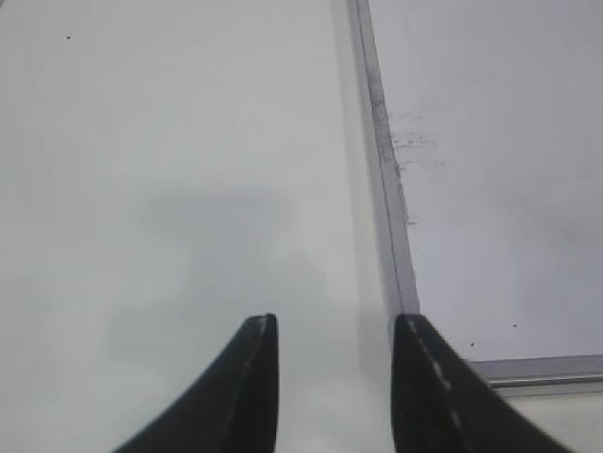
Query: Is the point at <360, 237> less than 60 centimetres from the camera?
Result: Yes.
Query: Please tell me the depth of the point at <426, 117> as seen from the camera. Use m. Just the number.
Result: 0.469
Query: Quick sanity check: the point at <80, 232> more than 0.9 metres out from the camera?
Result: No.
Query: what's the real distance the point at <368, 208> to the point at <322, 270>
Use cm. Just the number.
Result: 6.1
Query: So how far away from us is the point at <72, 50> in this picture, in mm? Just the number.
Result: 566
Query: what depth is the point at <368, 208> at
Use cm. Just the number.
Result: 42.3
